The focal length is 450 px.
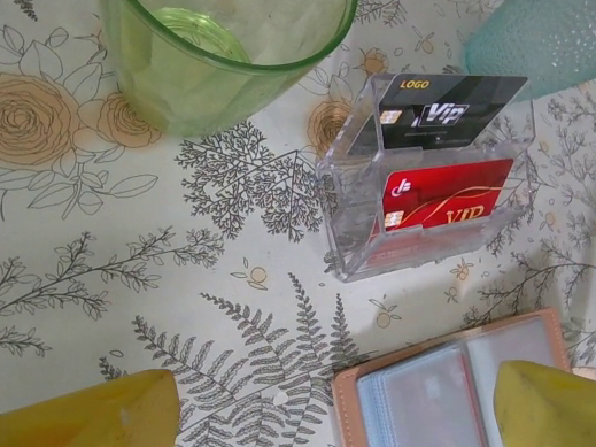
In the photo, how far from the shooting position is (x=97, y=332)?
184 mm

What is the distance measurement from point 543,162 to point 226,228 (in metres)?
0.242

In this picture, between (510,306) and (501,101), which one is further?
(510,306)

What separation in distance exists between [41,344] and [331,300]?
12.6cm

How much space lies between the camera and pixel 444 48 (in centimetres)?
29.4

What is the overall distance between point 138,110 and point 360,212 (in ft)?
0.367

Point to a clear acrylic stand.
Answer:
(347, 206)

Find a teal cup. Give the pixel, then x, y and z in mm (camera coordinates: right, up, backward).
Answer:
(577,10), at (139, 106, -212)

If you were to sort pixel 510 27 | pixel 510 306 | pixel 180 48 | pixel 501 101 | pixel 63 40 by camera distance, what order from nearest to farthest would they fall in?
pixel 180 48, pixel 63 40, pixel 501 101, pixel 510 27, pixel 510 306

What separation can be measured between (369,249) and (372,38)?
13.5 centimetres

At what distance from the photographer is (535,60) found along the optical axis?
247 mm

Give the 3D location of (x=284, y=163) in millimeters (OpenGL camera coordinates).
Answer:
(-7, 31, -230)

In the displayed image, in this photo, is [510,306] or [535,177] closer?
[510,306]

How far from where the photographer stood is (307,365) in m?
0.216

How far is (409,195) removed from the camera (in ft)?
0.691

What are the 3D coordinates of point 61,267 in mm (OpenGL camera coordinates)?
(-94, -17, -183)

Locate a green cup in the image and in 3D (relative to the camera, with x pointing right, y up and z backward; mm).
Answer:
[226,28], at (-35, 97, -225)

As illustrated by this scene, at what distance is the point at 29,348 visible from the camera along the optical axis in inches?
6.85

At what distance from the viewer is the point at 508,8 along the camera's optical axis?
0.256 meters

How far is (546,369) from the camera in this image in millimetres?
82
